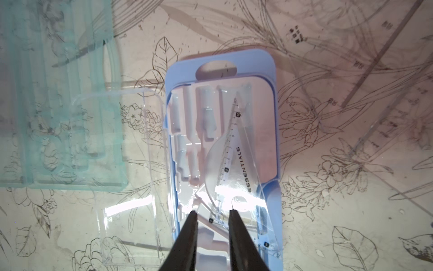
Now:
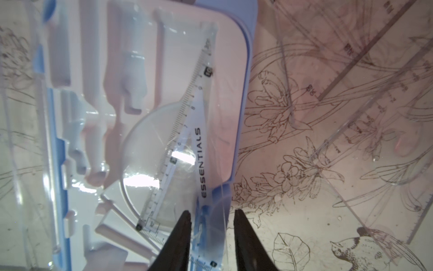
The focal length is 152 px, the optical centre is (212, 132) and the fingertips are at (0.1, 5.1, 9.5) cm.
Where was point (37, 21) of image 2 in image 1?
[164, 105]
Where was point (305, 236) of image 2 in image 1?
[366, 231]
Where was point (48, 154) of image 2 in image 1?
[168, 171]
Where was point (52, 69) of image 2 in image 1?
[171, 125]
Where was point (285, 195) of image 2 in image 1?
[332, 190]
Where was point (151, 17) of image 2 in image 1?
[215, 89]
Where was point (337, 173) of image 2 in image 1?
[383, 166]
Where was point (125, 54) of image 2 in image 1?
[203, 109]
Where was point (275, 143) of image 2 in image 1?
[312, 147]
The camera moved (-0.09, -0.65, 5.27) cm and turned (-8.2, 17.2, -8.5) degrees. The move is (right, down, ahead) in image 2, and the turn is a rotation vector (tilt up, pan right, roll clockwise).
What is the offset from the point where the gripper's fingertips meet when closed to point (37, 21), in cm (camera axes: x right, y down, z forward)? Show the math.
Same point in image 1: (164, 105)
Lens distortion: small
Corrected for the turn = (164, 105) rotated by (8.2, -17.2, 8.5) degrees = (111, 63)
Disparity in x = 111 - 37 = 74 px
Pixels from centre = 111 - 212 = -101 px
Depth = (focal length * move right - pixels from centre * move ahead) / disparity = (152 * (-0.09) - (-101) * 5.27) / 74 = (-13.68 - (-532.27)) / 74 = 518.59 / 74 = 7.0 cm
Right of the camera ≈ -8.1 cm
Down from the camera ≈ -4.8 cm
Offset = (right, down, depth) - fingertips = (-8.1, -4.8, 7.0) - (0.1, 5.1, 9.5) = (-8.2, -9.9, -2.5) cm
If I closed now, would that point be between the fingertips? no
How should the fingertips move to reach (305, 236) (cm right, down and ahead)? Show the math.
Same point in image 1: (366, 231)
Lens distortion: small
Corrected for the turn = (366, 231) rotated by (8.2, -17.2, 8.5) degrees = (277, 201)
Disparity in y = 201 - 236 = -35 px
Pixels from centre = 201 - 132 = 69 px
Depth = (focal length * move down - pixels from centre * move ahead) / disparity = (152 * (-0.65) - 69 * 5.27) / (-35) = (-98.8 - 363.63) / (-35) = -462.43 / (-35) = 13.2 cm
Right of the camera ≈ 8.1 cm
Down from the camera ≈ 8.4 cm
Offset = (right, down, depth) - fingertips = (8.1, 8.4, 13.2) - (0.1, 5.1, 9.5) = (8.0, 3.3, 3.7) cm
If I closed now, would that point be between the fingertips? no
